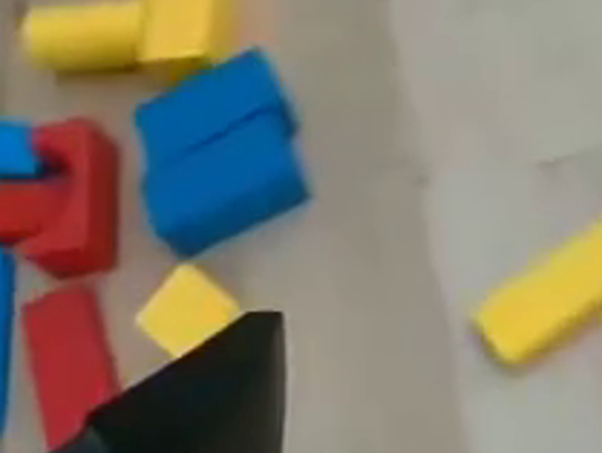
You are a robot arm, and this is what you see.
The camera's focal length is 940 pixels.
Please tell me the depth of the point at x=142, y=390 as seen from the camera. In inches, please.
3.3 inches
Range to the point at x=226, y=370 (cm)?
8.7 centimetres
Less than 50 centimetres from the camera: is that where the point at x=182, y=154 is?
yes
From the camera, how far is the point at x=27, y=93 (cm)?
45.4 centimetres
